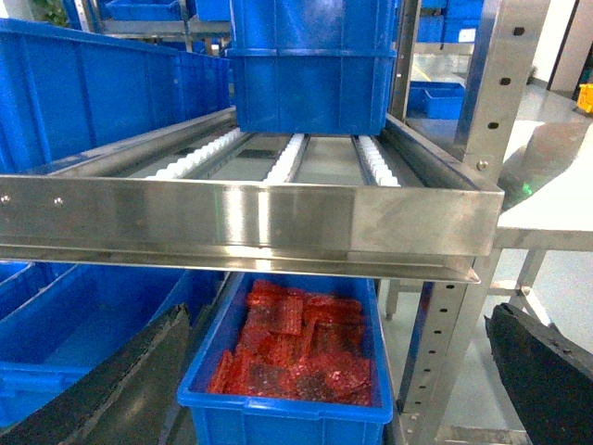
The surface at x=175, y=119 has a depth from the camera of 81.8 centimetres.
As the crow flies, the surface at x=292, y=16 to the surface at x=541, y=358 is 79.2 centimetres.
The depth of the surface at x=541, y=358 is 8.1 centimetres.
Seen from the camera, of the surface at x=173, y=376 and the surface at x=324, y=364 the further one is the surface at x=324, y=364.
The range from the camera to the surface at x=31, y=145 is 43.4 centimetres.
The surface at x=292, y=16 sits 72.7 centimetres from the camera.
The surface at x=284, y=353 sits 80.8 centimetres from the camera.
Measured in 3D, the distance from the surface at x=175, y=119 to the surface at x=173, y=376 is 82.0 centimetres.
